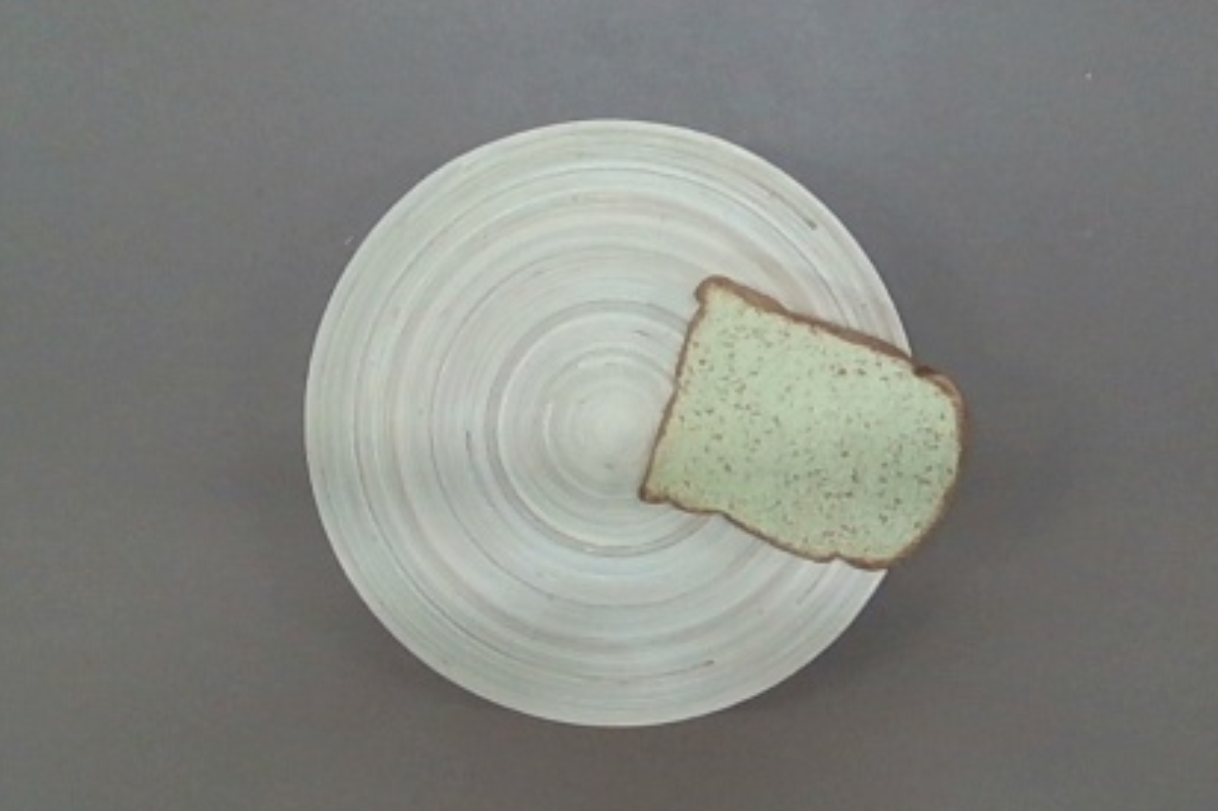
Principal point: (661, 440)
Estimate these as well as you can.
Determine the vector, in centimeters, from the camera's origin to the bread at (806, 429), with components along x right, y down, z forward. 6.9, -0.5, 54.2
